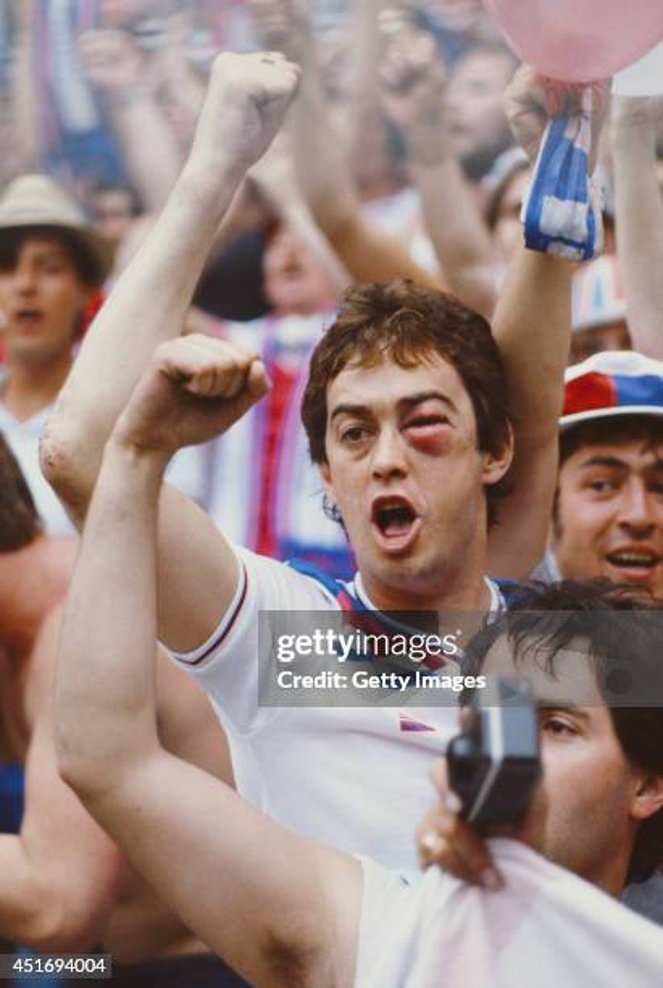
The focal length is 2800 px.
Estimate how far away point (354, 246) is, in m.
3.582
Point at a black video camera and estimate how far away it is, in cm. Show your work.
Pixel: (496, 754)
Edge pixels: (484, 828), (507, 678)
Size in pixels = √((507 − 484)² + (828 − 678)²) = 152 px
Actual size ≈ 11.7 cm
Depth = focal length × actual size ÷ size in pixels = 2800 × 11.7 ÷ 152 = 215.5 cm
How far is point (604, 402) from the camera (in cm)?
308.1
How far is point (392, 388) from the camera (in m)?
2.740
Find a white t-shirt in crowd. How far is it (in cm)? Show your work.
Pixel: (320, 743)
Edge pixels: (226, 614), (413, 866)
Size in pixels = √((413 − 226)² + (866 − 614)²) = 314 px
Actual size ≈ 29.4 cm
Depth = focal length × actual size ÷ size in pixels = 2800 × 29.4 ÷ 314 = 262.2 cm
